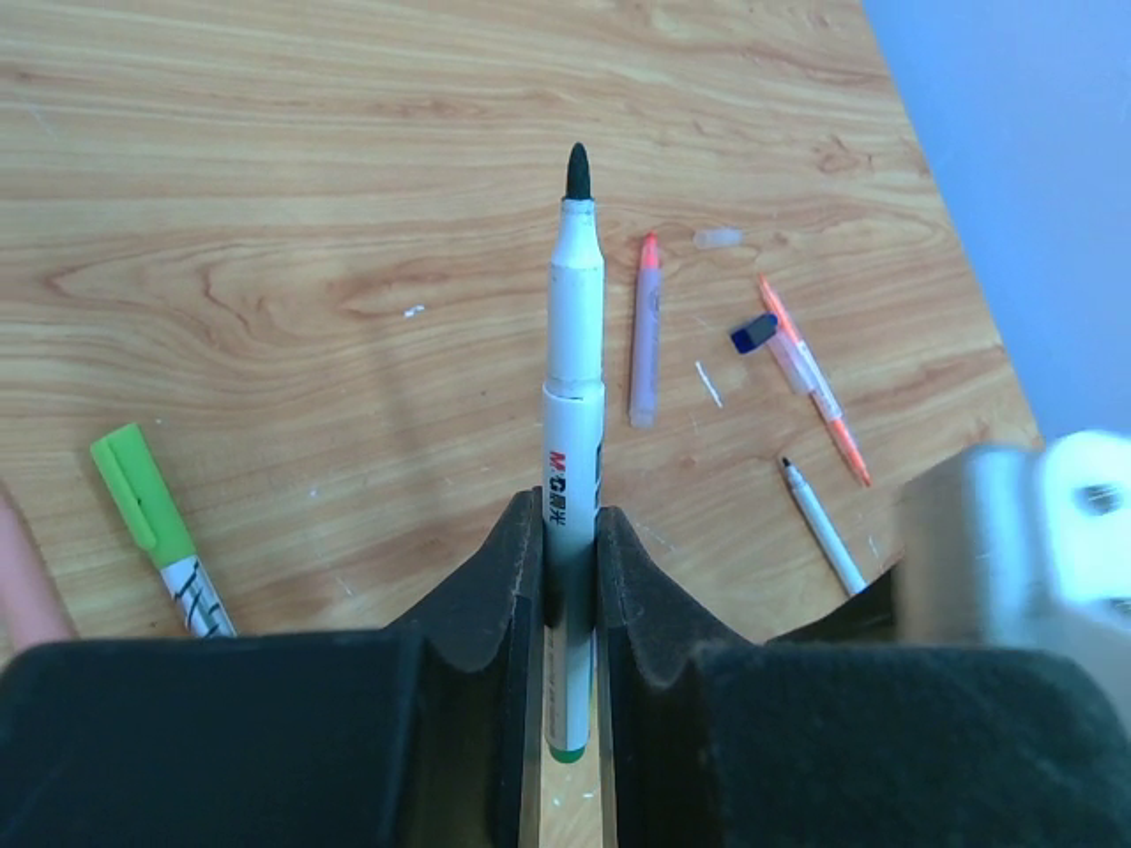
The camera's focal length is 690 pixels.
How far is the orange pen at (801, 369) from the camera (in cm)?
40.4
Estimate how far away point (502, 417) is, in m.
0.273
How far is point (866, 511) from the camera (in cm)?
39.8
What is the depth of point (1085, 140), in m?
0.552
